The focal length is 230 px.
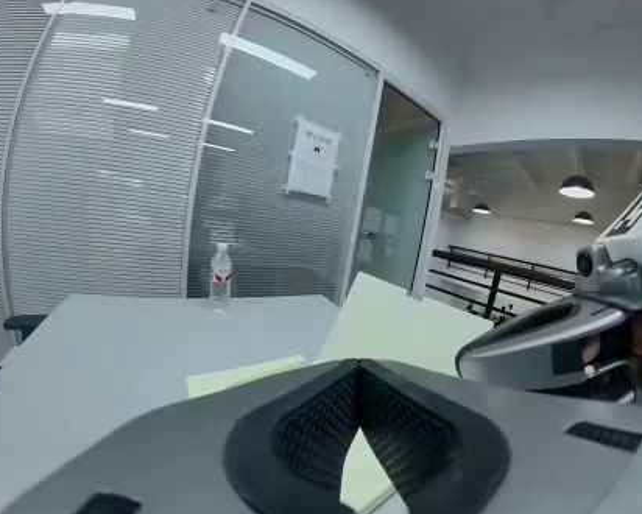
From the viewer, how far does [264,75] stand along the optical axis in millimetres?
1159

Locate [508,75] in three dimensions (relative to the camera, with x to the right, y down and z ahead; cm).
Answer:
(174.8, -177.5, 144.9)

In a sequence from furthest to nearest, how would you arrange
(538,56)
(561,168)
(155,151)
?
(561,168), (538,56), (155,151)

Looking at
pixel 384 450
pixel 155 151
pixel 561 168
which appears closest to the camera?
pixel 384 450

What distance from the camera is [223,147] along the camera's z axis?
46.25 inches

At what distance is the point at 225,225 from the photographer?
128.2cm

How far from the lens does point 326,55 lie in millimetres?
1286

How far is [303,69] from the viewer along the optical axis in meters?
1.248

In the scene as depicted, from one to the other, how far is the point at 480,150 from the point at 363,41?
1.519 metres

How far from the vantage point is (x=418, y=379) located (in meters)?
0.077

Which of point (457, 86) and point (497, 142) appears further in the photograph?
point (457, 86)

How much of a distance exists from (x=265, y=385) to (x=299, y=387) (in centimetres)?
1.2

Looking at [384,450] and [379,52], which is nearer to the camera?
[384,450]

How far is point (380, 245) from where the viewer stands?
1.978 metres

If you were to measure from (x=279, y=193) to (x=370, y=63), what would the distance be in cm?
121.4

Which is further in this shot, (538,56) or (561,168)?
(561,168)

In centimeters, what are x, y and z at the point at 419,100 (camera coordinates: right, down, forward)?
(85.4, -142.5, 173.7)

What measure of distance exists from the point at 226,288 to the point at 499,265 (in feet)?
6.988

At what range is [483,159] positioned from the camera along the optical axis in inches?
124.42

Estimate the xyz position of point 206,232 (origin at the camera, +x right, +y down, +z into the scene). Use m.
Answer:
(-0.625, -0.127, 1.238)

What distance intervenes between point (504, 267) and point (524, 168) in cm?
262.0

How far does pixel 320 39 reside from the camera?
1229 mm

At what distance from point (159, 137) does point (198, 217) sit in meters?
0.453
